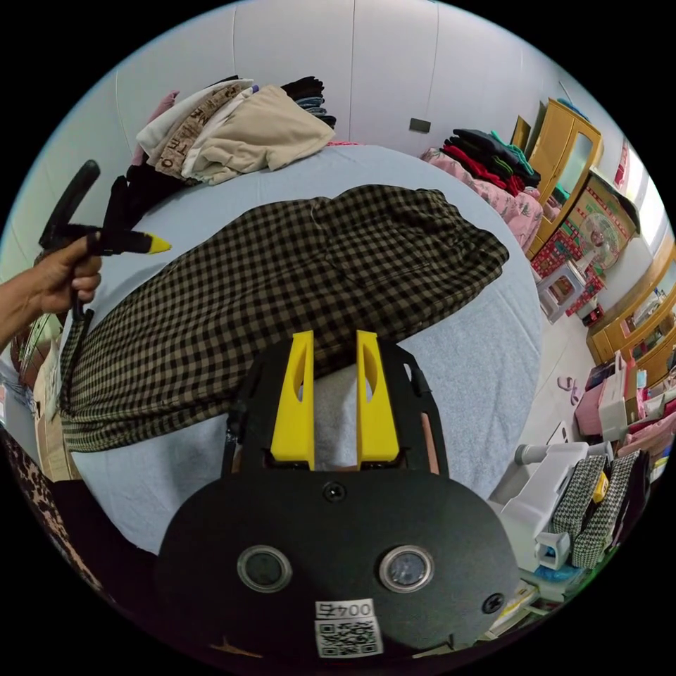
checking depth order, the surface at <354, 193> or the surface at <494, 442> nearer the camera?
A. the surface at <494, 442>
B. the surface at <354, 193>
A.
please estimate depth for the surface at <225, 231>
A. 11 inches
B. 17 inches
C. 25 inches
A.
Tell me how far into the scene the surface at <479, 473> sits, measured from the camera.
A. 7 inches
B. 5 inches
A.
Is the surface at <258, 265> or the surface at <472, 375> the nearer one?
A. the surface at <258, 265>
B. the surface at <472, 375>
B.
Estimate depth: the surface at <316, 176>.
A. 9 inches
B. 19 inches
B.
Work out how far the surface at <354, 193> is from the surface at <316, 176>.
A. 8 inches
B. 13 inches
B.
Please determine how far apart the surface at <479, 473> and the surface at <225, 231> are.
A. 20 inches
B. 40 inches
A.
